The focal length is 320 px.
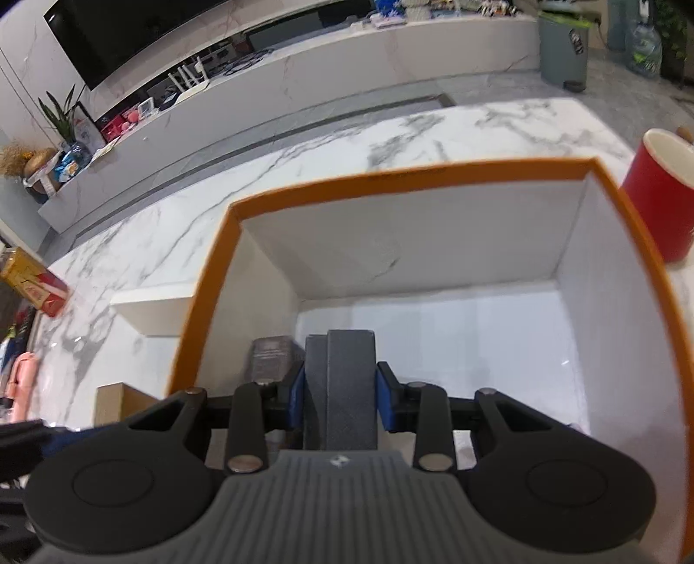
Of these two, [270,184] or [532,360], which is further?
[270,184]

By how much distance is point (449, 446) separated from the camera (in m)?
0.06

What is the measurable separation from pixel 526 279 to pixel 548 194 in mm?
73

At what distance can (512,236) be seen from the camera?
182mm

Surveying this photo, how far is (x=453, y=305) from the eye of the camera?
0.21 m

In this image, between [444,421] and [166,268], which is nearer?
[444,421]

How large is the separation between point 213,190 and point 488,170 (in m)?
0.41

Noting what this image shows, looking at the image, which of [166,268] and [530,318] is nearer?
[530,318]

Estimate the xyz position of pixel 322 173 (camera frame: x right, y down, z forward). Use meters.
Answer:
(-0.033, -0.146, 0.354)

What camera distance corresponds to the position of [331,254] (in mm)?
211

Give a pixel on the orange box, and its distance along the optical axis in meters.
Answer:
(208, 278), 0.164 meters

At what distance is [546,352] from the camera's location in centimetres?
17.4

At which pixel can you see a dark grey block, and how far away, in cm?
(342, 390), 11.9 cm

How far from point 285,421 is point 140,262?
0.43m

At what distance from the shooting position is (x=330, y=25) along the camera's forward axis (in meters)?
1.57

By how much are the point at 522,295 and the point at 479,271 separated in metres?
0.04

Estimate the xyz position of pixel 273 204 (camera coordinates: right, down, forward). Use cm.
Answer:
(-4.6, -5.6, 18.0)

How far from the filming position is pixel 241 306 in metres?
0.19

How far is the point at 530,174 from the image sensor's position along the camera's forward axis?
5.77 inches
